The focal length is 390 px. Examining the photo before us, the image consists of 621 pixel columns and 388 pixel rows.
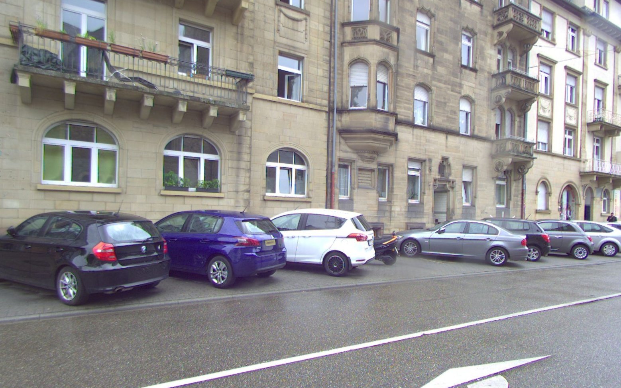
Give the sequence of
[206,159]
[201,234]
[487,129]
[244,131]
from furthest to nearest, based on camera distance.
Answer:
[487,129] > [206,159] > [244,131] > [201,234]

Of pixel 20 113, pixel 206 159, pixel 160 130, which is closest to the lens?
pixel 20 113

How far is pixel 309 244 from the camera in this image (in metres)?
9.79

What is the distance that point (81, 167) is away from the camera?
11.7 meters

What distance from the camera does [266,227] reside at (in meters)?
8.14

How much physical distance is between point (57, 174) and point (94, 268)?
23.3 ft

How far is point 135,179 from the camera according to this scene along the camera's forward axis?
483 inches

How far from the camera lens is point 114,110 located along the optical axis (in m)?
12.0

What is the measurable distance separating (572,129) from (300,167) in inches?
905

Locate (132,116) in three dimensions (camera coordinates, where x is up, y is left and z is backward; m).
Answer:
(2.33, 5.56, -12.24)

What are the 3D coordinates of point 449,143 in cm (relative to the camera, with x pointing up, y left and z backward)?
(259, -738, -2121)

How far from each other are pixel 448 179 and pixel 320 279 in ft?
45.9

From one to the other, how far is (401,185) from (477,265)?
762 centimetres

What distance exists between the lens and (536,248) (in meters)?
14.6

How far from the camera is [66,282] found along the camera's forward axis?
20.1 feet

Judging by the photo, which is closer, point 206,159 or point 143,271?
point 143,271

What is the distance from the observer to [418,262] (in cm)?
1207

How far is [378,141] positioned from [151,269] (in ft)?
41.5

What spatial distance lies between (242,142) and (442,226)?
298 inches

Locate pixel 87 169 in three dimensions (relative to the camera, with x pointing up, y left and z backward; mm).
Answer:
(720, 6736, -11743)

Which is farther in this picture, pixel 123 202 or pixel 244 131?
pixel 244 131

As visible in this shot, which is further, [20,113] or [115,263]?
[20,113]

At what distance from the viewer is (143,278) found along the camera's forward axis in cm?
656
